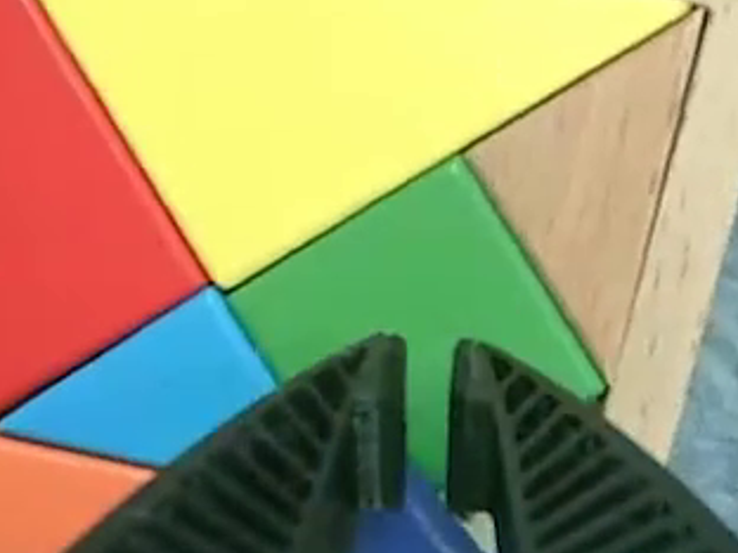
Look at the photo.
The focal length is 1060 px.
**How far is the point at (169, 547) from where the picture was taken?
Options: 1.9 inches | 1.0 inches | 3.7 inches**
3.7 inches

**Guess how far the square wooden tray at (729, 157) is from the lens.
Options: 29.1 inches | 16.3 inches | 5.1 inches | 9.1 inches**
5.1 inches

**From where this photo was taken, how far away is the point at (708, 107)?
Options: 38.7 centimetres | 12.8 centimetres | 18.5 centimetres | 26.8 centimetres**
12.8 centimetres

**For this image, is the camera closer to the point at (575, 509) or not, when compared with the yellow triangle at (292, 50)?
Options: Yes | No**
Yes

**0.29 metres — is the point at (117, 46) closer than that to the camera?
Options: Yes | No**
Yes

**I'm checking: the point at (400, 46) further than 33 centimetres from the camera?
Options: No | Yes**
No

